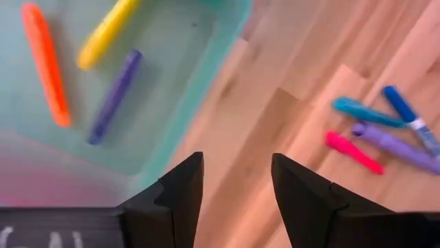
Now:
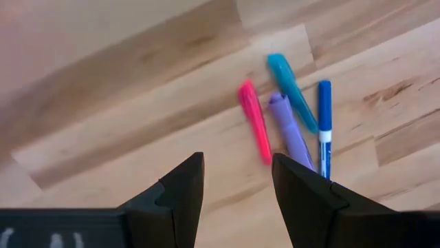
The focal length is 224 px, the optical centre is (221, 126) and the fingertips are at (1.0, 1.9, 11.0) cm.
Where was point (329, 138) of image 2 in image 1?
[421, 124]
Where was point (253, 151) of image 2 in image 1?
[363, 172]
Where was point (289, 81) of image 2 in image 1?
[359, 109]
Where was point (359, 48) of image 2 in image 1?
[396, 44]
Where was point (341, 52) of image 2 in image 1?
[385, 56]
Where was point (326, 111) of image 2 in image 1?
[403, 107]
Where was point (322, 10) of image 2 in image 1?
[350, 43]
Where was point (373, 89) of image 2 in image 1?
[432, 58]
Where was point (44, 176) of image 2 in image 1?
out of view
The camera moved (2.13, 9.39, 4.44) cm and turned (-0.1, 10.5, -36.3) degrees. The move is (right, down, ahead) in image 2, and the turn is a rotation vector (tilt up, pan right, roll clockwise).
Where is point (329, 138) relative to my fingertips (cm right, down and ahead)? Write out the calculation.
Match in image 1: (421, 124)
Lens distortion: small
Corrected for the turn = (421, 124) rotated by (0.1, -10.5, 36.3) degrees = (328, 217)
Parallax in y = 217 - 138 = 79 px
Pixels from centre = 217 - 126 = 91 px
Depth = (focal length × move down - pixels from centre × move ahead) / parallax = (224 × 9.39 - 91 × 4.44) / 79 = (2103.36 - 404.04) / 79 = 1699.32 / 79 = 21.5 cm
Right of the camera = (x - centre x) × depth / focal length = (329 - 221) × 21.5 / 224 = 10.4 cm
Down from the camera = (y - centre y) × depth / focal length = (138 - 126) × 21.5 / 224 = 1.2 cm
Offset = (right, down, depth) - fingertips = (10.4, 1.2, 21.5) - (1.0, 1.9, 11.0) = (9.4, -0.7, 10.5) cm
If I closed now, would that point be between the fingertips? no
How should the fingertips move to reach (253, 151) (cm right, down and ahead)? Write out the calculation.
Match in image 1: (363, 172)
Lens distortion: small
Corrected for the turn = (363, 172) rotated by (0.1, -10.5, 36.3) degrees = (265, 226)
Parallax in y = 226 - 151 = 75 px
Pixels from centre = 226 - 126 = 100 px
Depth = (focal length × move down - pixels from centre × move ahead) / parallax = (224 × 9.39 - 100 × 4.44) / 75 = (2103.36 - 444) / 75 = 1659.36 / 75 = 22.1 cm
Right of the camera = (x - centre x) × depth / focal length = (253 - 221) × 22.1 / 224 = 3.2 cm
Down from the camera = (y - centre y) × depth / focal length = (151 - 126) × 22.1 / 224 = 2.5 cm
Offset = (right, down, depth) - fingertips = (3.2, 2.5, 22.1) - (1.0, 1.9, 11.0) = (2.2, 0.6, 11.1) cm
If I closed now, would that point be between the fingertips? no
